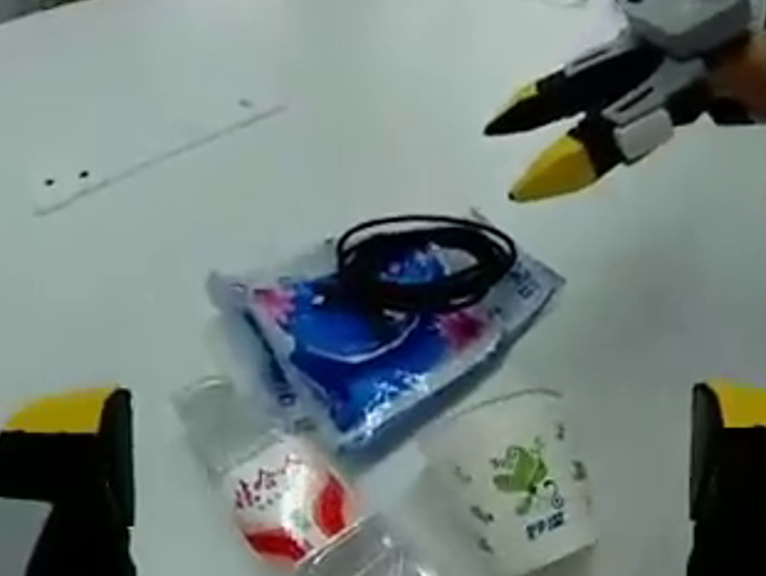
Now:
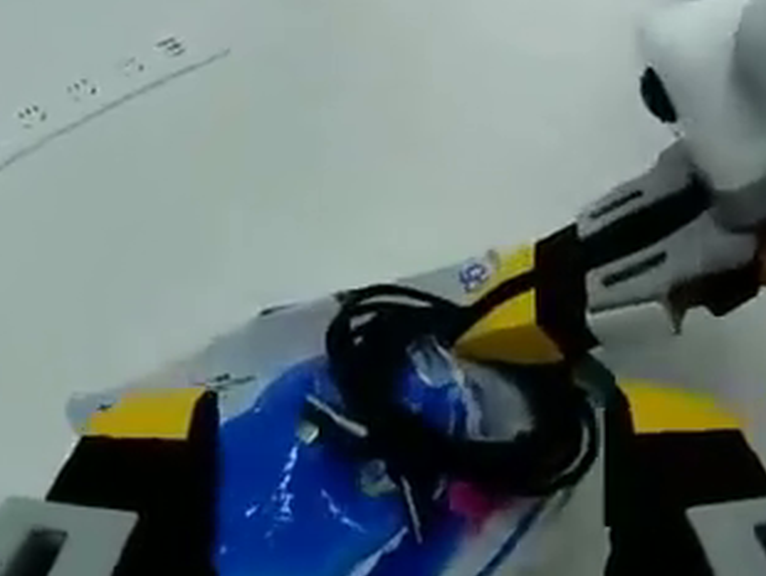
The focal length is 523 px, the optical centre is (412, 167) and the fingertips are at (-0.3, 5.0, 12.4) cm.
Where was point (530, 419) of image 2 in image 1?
[473, 260]
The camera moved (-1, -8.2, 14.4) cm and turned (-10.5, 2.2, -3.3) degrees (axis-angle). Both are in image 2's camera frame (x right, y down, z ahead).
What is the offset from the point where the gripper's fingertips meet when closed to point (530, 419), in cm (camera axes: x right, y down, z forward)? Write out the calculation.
Same point in image 1: (473, 260)
Lens distortion: too large to triangulate
Depth by eye ≈ 18.8 cm
Right of the camera ≈ 4.7 cm
Down from the camera ≈ 10.1 cm
From the fingertips = (right, down, depth) − fingertips = (4.7, 10.1, 18.8) − (-0.3, 5.0, 12.4) = (5.0, 5.1, 6.4) cm
Between the fingers? no
